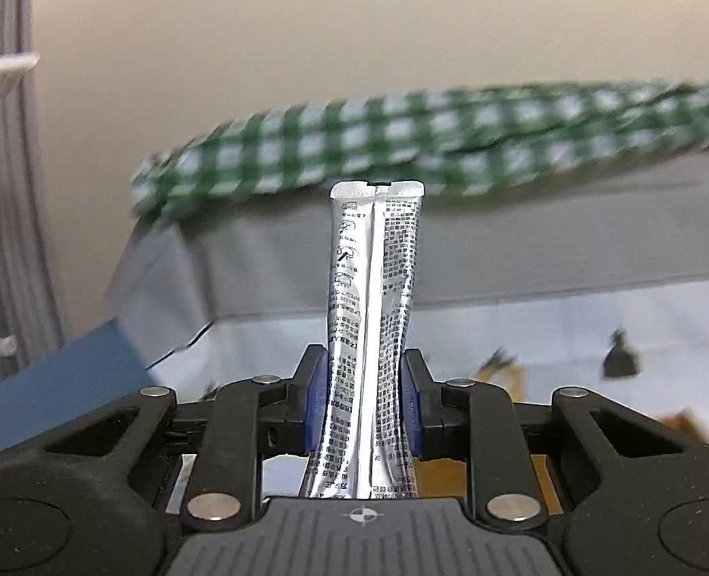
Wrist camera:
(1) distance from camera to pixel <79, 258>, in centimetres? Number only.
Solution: 99.5
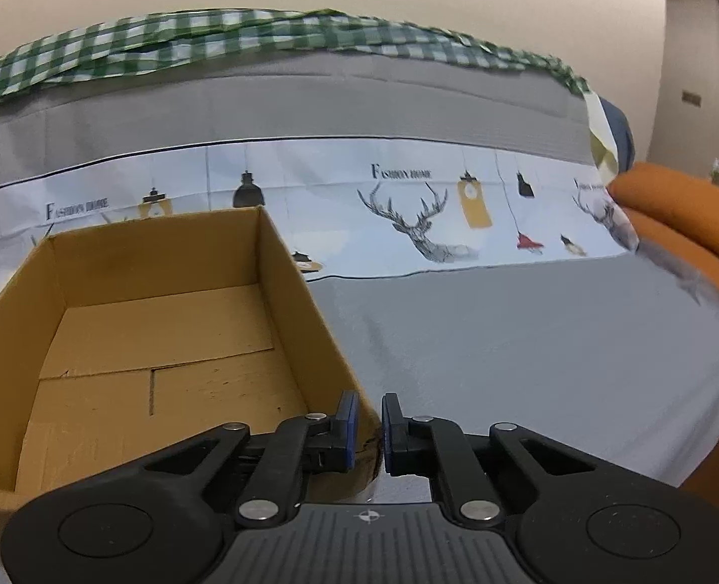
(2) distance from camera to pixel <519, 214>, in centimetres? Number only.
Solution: 78.2
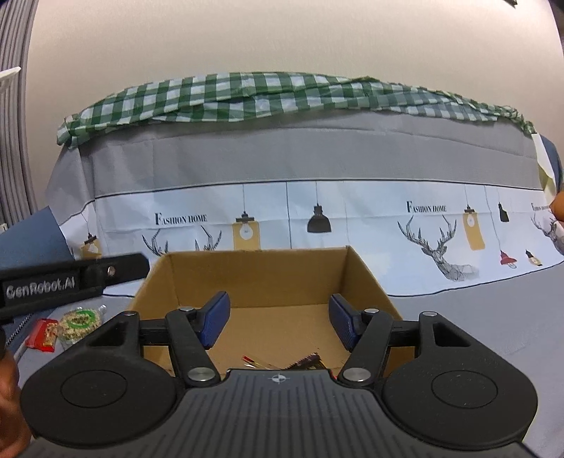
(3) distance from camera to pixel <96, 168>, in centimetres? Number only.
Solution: 53.6
